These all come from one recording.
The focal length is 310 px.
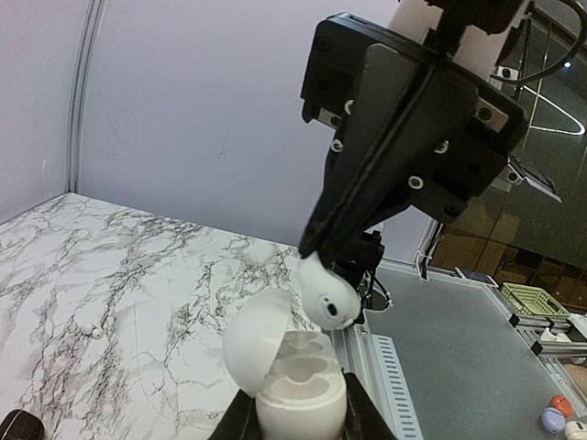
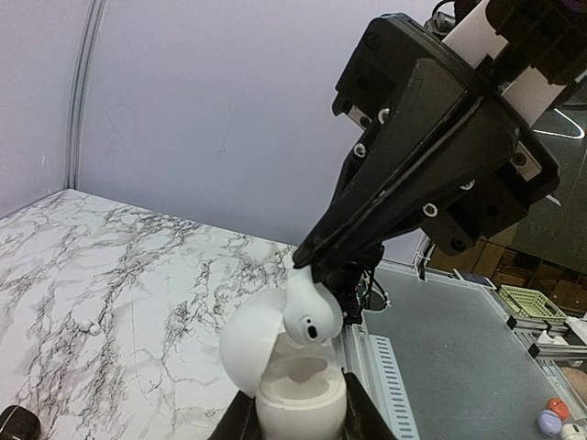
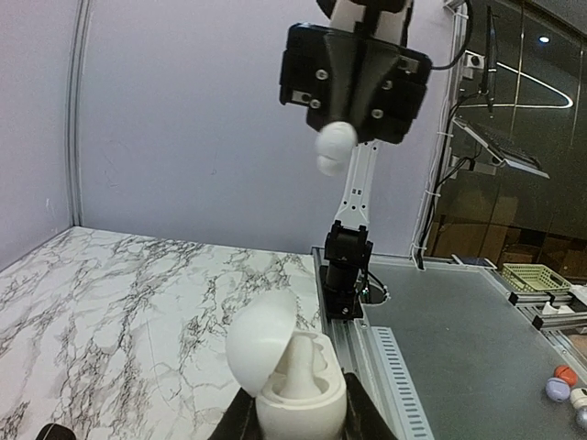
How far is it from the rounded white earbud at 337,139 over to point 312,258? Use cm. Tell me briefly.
It's about 64.2 centimeters.
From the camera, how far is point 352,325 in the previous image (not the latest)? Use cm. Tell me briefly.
I'd estimate 50.6 centimeters.
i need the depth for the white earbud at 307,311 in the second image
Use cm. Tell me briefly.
I'd estimate 7.6 centimeters.
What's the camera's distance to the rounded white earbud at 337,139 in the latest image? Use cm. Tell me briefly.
The depth is 13.0 centimeters.
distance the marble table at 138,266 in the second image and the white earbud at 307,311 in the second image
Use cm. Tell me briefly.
It's about 50.8 centimeters.
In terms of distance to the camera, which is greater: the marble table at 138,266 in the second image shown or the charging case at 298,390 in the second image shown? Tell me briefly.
The marble table is further away.
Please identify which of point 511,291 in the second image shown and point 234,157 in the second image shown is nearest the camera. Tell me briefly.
Going with point 234,157 in the second image shown.
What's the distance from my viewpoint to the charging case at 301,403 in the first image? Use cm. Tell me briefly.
It's roughly 6.4 centimeters from the lens.
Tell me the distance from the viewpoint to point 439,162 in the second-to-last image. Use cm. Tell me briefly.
Roughly 8.1 centimeters from the viewpoint.
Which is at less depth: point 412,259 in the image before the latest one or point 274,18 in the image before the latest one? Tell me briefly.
Point 274,18 in the image before the latest one.
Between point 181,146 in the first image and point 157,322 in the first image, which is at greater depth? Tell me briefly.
My answer is point 181,146 in the first image.
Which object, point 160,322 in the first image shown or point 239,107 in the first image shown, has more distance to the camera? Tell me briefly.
My answer is point 239,107 in the first image shown.
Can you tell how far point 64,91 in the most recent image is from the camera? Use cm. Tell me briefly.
63.7 centimeters from the camera.
